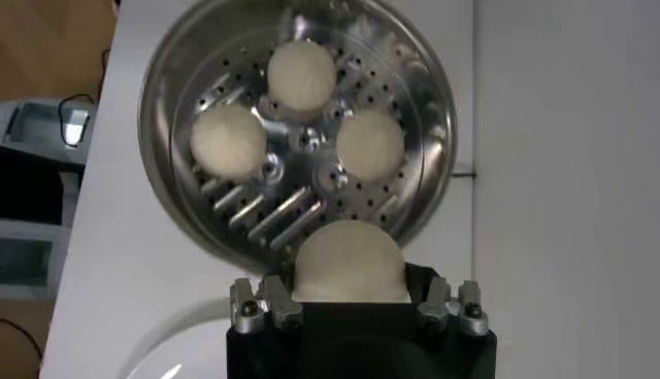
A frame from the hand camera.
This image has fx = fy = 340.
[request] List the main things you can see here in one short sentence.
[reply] There is a metal steamer, pale round buns, a black and silver gripper, part of a white plate and a white table.
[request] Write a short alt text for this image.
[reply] A robot gripper with a round white bun near a metal steamer on a white table.
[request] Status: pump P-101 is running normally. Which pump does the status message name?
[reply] Pump P-101
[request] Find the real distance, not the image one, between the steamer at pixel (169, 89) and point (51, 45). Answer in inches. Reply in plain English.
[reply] The direct distance between the steamer at pixel (169, 89) and point (51, 45) works out to 52.9 in.
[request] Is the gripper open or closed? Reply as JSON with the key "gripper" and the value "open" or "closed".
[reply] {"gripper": "open"}
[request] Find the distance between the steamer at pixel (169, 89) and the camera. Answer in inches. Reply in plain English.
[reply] The distance between the lens and the steamer at pixel (169, 89) is 13.1 in.
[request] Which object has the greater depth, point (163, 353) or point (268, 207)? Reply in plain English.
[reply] Of point (163, 353) and point (268, 207), the one farther from the camera is point (163, 353).
